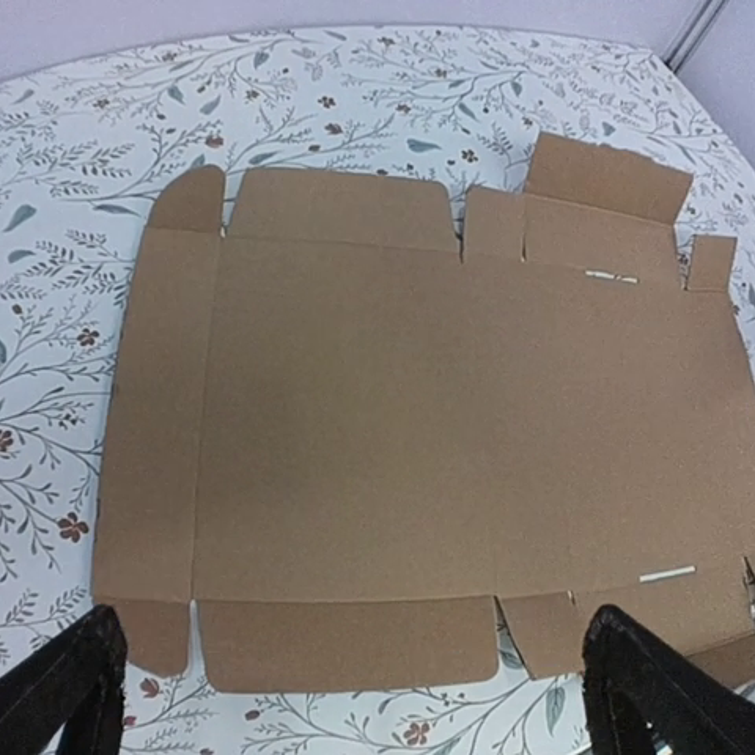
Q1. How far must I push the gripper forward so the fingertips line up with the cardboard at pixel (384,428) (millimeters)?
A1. 231mm.

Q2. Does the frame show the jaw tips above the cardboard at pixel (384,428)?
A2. No.

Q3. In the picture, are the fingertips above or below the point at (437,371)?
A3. Below.

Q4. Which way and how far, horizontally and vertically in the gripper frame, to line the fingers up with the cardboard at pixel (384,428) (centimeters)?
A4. 1.8cm right; 9.0cm down.

